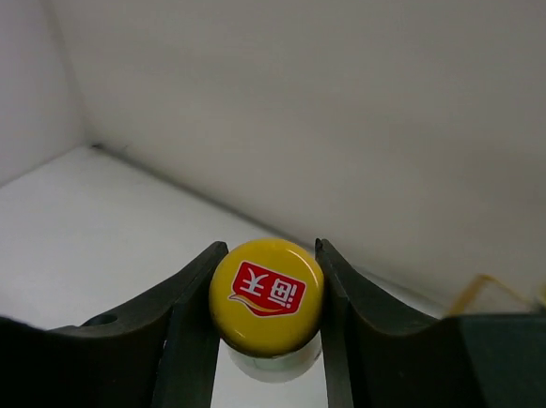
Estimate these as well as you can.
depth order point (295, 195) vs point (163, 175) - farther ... Point (163, 175).
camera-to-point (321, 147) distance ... 56.7 cm.
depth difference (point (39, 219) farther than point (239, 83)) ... 12.7 cm.
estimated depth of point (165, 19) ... 57.4 cm.
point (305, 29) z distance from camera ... 47.8 cm.
